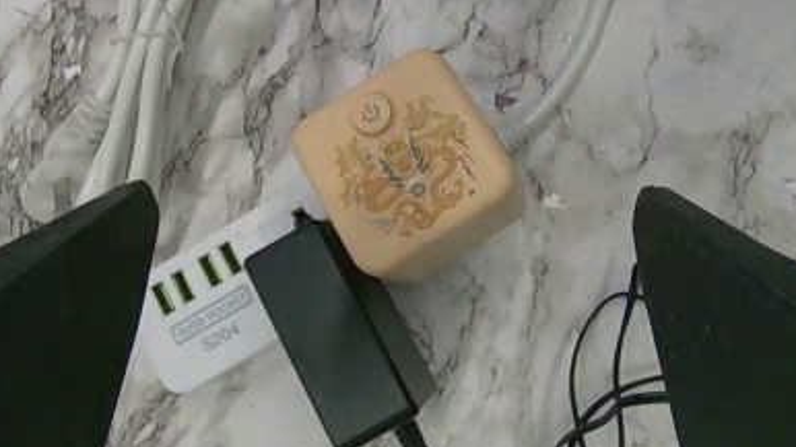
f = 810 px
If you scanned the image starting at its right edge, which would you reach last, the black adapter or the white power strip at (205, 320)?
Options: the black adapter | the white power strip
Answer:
the white power strip
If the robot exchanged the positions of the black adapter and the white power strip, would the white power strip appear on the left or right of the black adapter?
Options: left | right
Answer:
right
